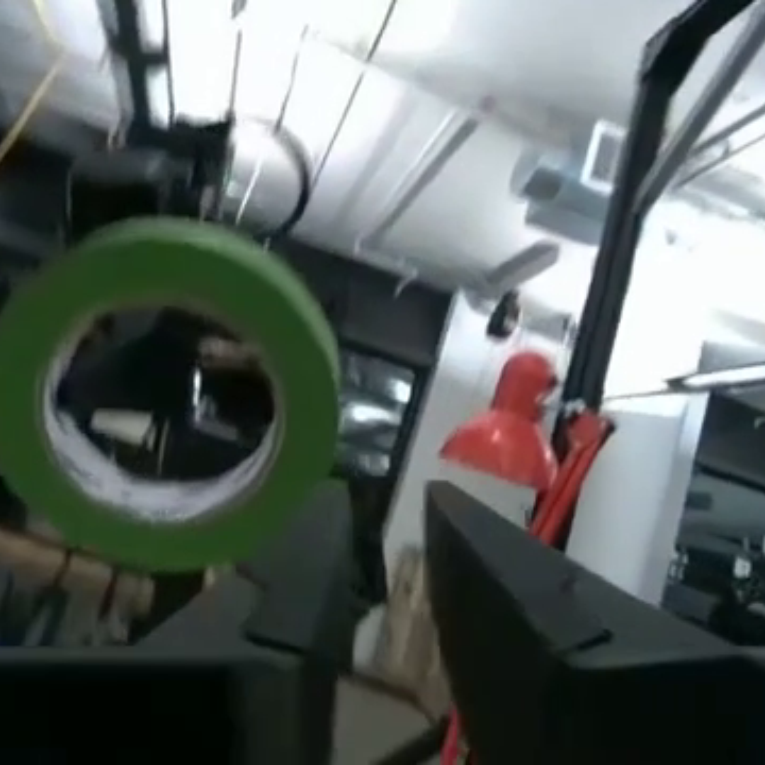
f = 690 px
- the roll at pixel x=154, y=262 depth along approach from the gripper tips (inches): 4.6
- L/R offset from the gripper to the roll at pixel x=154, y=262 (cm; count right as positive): -6.3
